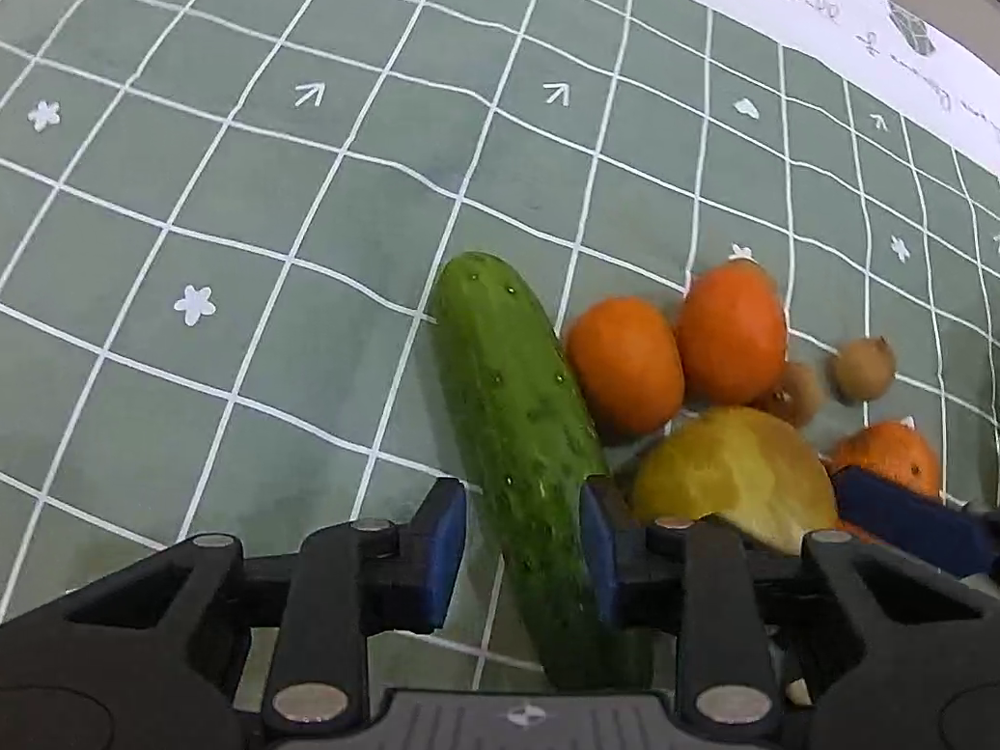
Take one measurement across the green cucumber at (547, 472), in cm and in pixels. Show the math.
Real size: about 3.8 cm
Edge pixels: (481, 498), (605, 451)
Size in pixels = sqrt((605 - 481)^2 + (498 - 451)^2) = 133 px
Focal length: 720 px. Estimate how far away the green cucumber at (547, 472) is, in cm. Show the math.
Distance = focal length * real size / size in pixels = 720 * 3.8 / 133 = 20.6 cm
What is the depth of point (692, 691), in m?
0.063
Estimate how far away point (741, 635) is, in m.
0.072
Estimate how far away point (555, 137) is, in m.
0.292
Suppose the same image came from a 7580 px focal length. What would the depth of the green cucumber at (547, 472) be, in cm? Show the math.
Distance = focal length * real size / size in pixels = 7580 * 3.8 / 133 = 216.6 cm
